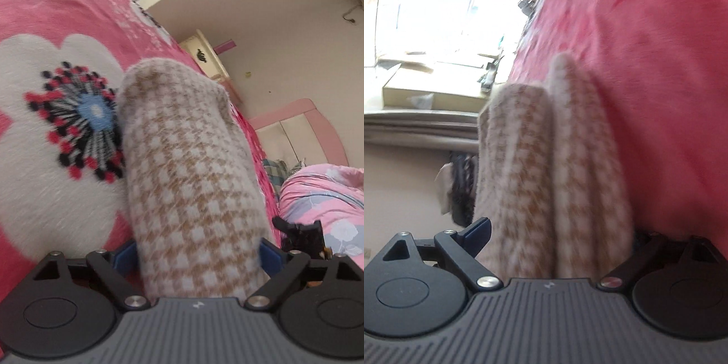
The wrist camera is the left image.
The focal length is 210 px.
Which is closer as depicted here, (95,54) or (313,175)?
(95,54)

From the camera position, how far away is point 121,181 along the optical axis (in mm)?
164

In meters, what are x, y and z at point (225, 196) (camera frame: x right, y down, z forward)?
(0.028, 0.009, 0.133)

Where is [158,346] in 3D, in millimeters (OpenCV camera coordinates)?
(-7, 42, 41)

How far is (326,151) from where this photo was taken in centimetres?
114.9

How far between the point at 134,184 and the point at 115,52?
0.213 m

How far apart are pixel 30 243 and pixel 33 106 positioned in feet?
0.297

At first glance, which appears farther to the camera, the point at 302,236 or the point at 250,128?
the point at 250,128

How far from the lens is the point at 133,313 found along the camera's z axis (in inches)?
2.14

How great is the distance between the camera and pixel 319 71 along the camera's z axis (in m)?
1.213

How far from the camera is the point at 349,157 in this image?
3.665 ft

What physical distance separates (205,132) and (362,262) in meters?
0.603

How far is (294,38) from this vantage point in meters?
1.291

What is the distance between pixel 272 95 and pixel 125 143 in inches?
62.68

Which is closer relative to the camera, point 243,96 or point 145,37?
point 145,37

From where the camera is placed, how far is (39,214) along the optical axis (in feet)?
0.317

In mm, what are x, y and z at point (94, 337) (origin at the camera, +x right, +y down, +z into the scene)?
(-25, 42, 42)

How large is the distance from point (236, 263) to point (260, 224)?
0.035m

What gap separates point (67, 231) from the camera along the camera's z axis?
4.27 inches

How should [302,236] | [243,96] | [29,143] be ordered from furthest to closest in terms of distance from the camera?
[243,96], [302,236], [29,143]

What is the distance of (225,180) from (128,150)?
0.078 meters

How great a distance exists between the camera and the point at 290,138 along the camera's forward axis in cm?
125.1

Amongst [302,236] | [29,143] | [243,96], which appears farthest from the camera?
[243,96]
